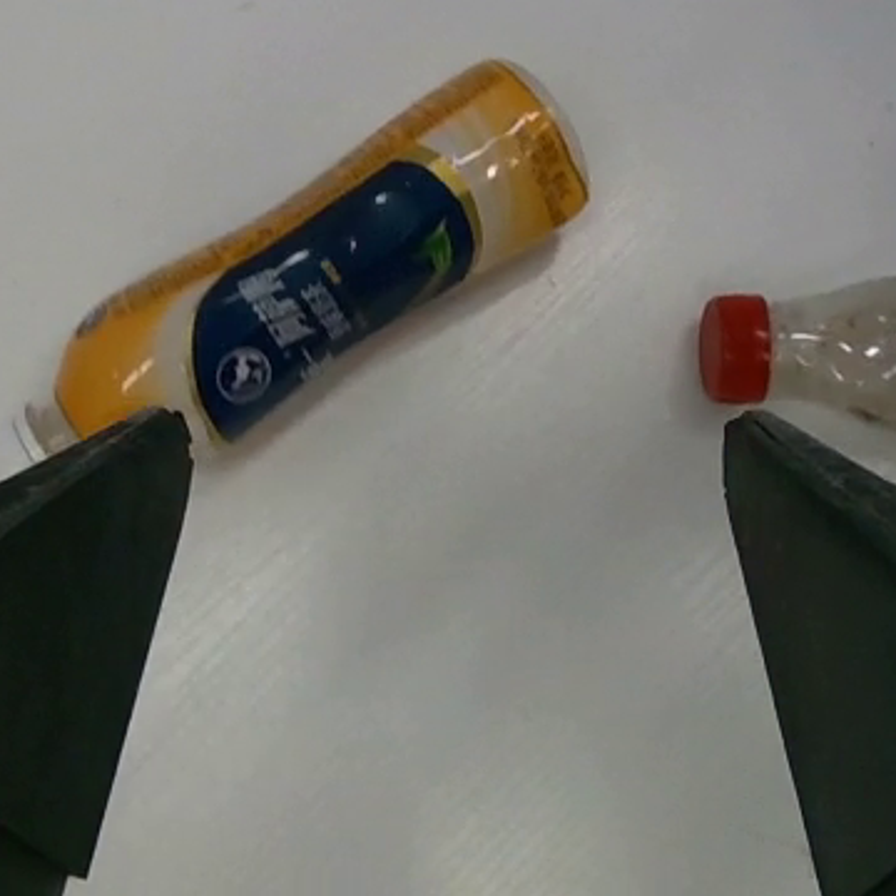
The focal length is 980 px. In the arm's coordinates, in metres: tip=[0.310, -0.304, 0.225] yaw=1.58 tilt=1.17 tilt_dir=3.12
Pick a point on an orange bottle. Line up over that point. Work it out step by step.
Orange bottle: pixel (314, 289)
Spot straight below the gripper: (430, 522)
Offset right in the picture ≈ -0.038 m
Offset up in the picture ≈ 0.067 m
Picture right, in the arm's axes = (cos(yaw), sin(yaw)) = (cos(1.58), sin(1.58)) = (-0.009, 1.000)
Picture up, in the arm's axes = (-sin(yaw), cos(yaw)) = (-1.000, -0.009)
Move = offset right * picture right + offset up * picture up = -0.038 * (-0.009, 1.000) + 0.067 * (-1.000, -0.009) = (-0.067, -0.039) m
New position = tip + move = (0.310, -0.304) + (-0.067, -0.039) = (0.243, -0.343) m
Length of the move = sqrt((-0.067)^2 + (-0.039)^2) = 0.078 m
Lined up before the move (within 0.02 m)? 0.078 >= 0.02, so no
